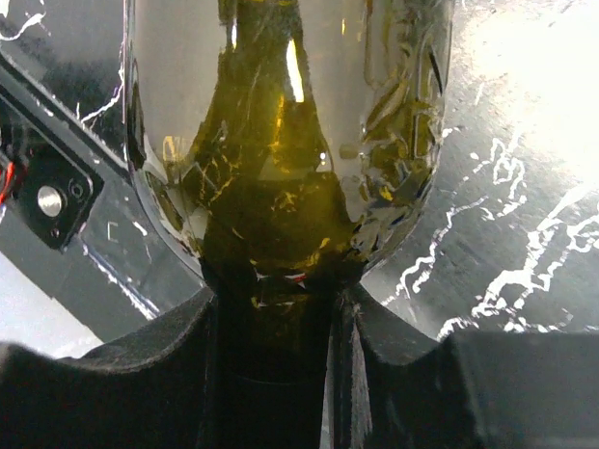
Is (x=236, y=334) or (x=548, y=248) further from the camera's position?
(x=548, y=248)

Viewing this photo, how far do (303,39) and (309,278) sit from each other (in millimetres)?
50

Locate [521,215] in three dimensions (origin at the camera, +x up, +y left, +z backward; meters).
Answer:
(0.004, -0.109, -0.203)

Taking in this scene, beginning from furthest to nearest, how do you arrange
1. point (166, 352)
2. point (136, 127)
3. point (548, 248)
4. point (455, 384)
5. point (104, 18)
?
1. point (104, 18)
2. point (548, 248)
3. point (136, 127)
4. point (166, 352)
5. point (455, 384)

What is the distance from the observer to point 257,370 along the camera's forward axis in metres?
0.106

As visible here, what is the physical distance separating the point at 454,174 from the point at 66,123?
242 mm

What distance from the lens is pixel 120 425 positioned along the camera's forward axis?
5.4 cm

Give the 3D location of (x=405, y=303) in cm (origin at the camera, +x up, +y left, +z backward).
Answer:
(-4.5, -6.0, -23.3)

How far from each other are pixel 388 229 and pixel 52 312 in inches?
12.57

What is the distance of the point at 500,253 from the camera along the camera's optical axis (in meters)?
0.210

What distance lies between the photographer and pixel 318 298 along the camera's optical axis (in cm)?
10.2

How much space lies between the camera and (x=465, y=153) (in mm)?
204

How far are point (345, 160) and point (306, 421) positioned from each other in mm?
69

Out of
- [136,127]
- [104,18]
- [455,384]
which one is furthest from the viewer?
[104,18]

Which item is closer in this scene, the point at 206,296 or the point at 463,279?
the point at 206,296

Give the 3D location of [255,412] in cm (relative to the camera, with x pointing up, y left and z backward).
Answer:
(-4.8, 1.1, -10.7)

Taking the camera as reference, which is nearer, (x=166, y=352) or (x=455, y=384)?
(x=455, y=384)

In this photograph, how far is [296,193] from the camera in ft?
0.274

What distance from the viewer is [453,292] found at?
0.223 meters

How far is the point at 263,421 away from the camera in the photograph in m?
0.106

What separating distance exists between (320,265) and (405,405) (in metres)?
0.046

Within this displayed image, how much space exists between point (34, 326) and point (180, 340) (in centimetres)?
32.4

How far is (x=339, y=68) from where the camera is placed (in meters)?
0.077
